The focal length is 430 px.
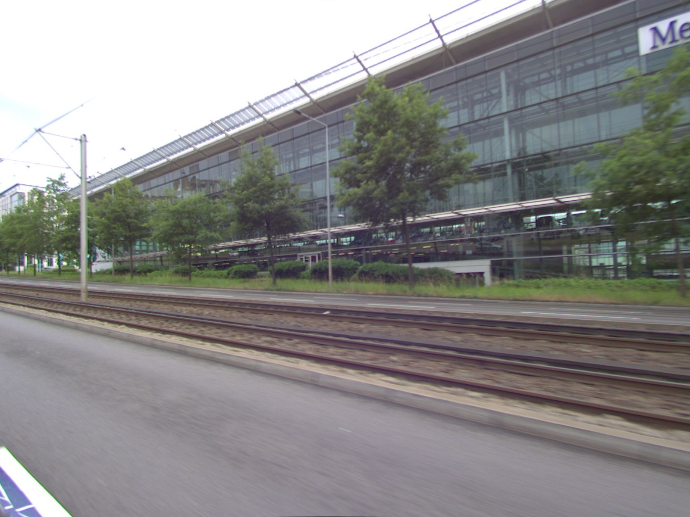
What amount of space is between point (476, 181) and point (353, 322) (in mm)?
15857

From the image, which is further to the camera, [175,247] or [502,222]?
[502,222]

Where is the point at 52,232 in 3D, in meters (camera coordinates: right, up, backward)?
(-41.33, 3.65, -59.42)

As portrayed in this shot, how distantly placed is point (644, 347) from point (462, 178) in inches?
639

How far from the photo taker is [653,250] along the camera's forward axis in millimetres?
17429

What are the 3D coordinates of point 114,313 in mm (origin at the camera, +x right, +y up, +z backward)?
(-8078, -1861, -14809)

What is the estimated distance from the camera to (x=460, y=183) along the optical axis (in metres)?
23.0

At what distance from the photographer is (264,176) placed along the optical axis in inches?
1276

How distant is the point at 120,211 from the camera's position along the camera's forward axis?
45.2 m

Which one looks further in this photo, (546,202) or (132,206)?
(132,206)

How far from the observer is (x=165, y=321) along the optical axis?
489 inches

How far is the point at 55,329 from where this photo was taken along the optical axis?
396 inches

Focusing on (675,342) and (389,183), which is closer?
(675,342)

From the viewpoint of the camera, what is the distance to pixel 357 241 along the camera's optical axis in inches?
2627

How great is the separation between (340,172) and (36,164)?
15.2m

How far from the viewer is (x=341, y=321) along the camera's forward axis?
1094cm

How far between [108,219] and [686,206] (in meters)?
47.7

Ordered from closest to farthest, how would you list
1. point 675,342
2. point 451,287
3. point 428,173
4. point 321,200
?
point 675,342 → point 451,287 → point 428,173 → point 321,200

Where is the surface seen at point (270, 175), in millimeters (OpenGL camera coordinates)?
(-5371, 5833, -30774)

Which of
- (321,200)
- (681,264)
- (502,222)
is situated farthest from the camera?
(502,222)

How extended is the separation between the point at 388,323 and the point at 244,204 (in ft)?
74.1

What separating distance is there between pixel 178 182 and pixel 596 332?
2636 inches

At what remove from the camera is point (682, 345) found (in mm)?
6772
